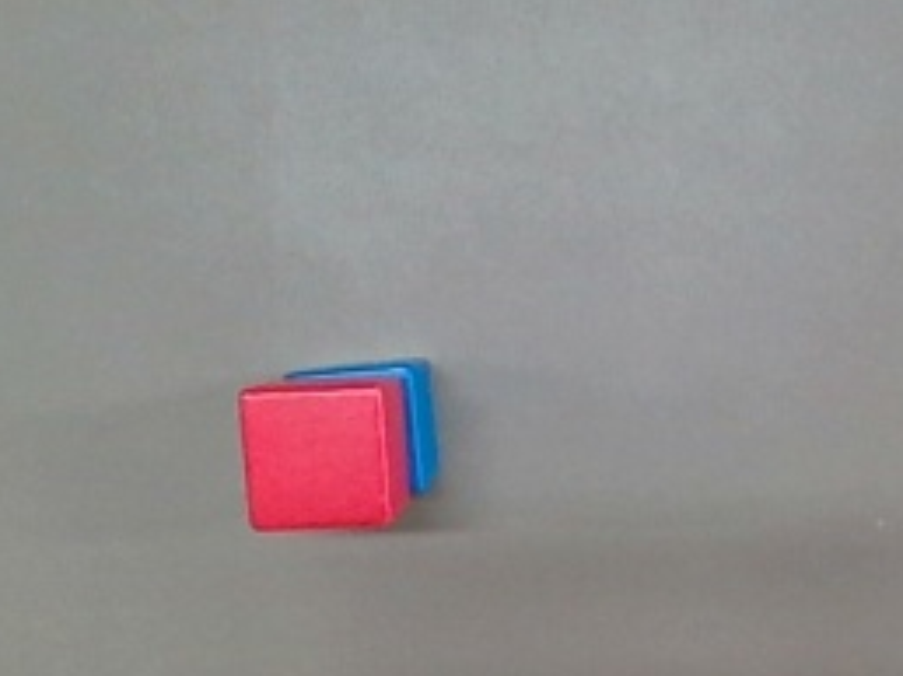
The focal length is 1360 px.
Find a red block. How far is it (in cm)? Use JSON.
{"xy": [323, 443], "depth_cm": 45.6}
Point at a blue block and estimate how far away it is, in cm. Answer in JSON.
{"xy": [425, 432], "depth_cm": 52.8}
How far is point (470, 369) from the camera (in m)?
0.55
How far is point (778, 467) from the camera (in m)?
0.56
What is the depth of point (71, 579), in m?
0.56
